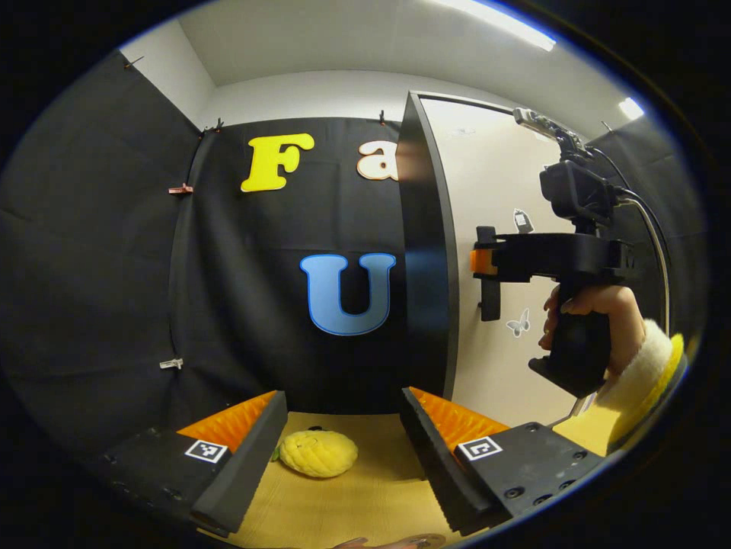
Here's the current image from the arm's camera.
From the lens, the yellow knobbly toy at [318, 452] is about 40.6 centimetres away.
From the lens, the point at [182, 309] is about 64.3 centimetres away.
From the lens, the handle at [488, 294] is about 29.6 centimetres away.
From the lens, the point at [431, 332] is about 41.8 centimetres away.
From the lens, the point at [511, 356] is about 32.5 centimetres away.
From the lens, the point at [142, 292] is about 49.0 centimetres away.
